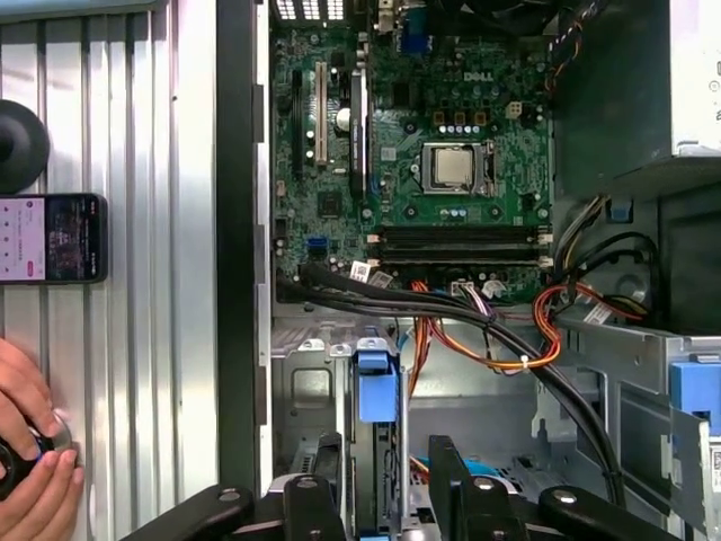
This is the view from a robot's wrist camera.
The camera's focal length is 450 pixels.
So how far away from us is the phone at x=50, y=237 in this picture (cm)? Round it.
39 cm
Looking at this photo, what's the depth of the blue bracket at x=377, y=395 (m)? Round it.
0.25 m
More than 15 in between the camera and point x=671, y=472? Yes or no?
no
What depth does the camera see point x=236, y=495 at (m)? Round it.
0.10 m
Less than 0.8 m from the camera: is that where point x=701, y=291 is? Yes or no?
yes
